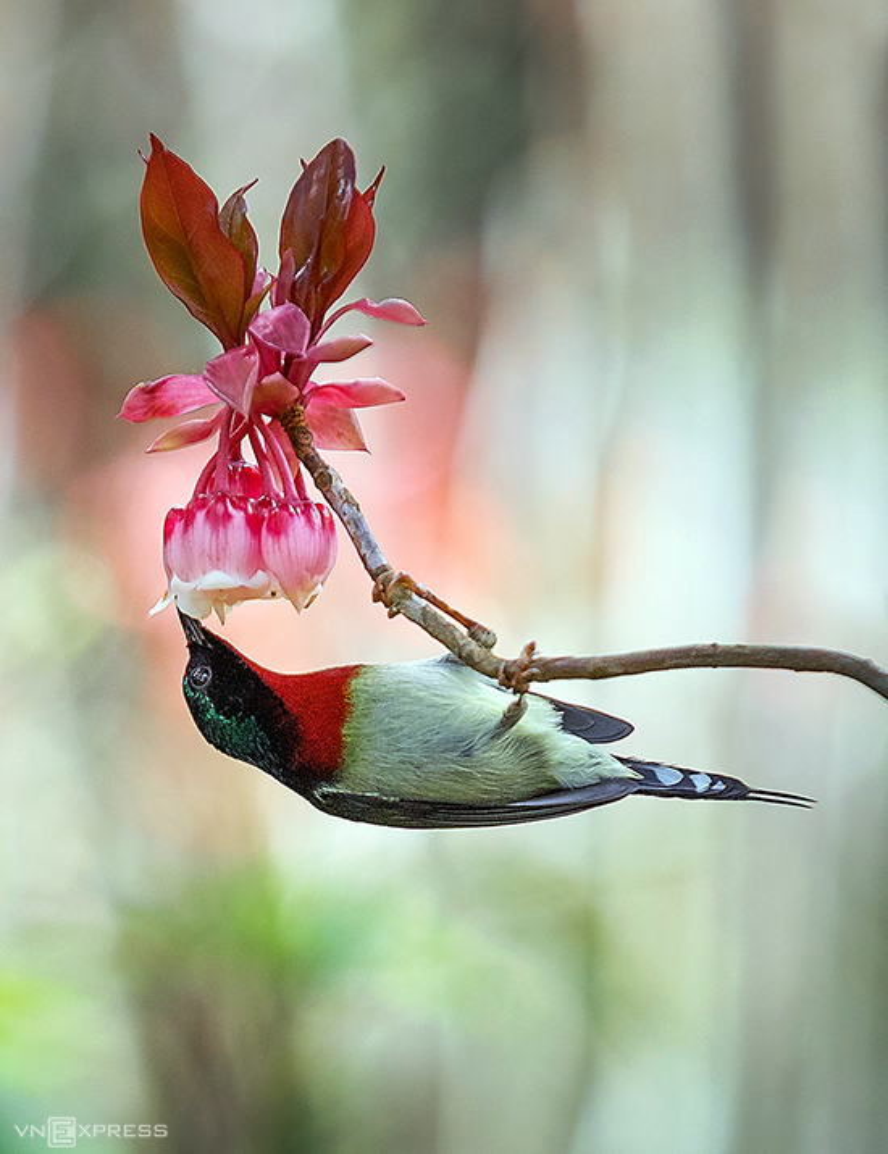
### What's the depth of the bird seen at <427, 741> in this frame? I need it in millimeters. A rough figure will do. Just the number.
261

### What's the depth of the surface at <26, 890> in this frame? I need it in millimeters. A rough figure will do. Just the number.
345

### What's the depth of the surface at <728, 515> in this frame? I need it in millimeters. A rough figure will do. Just the number.
350

### What's the depth of the young reddish leaf seen at <192, 244> in this frame? I need it in millimeters. A rough figure will do. Just the number.
216

### What's the depth of the hanging blossom seen at <260, 375> in this frame? I need it in millimeters. A rough figure will do. Just the number.
219

### What's the depth of the surface at <112, 244> in this frame? I need it in millimeters. A rough figure will do. Just the number.
345

### Find the distance between the surface at <159, 220> and the camera. I need it in millimeters. A rough figure will do. Just the number.
215

